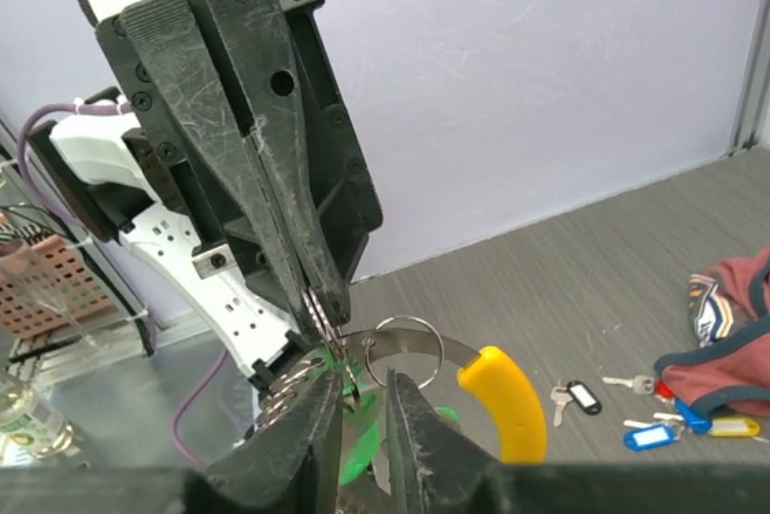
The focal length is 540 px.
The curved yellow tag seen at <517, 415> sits six centimetres from the gripper's fingertips.
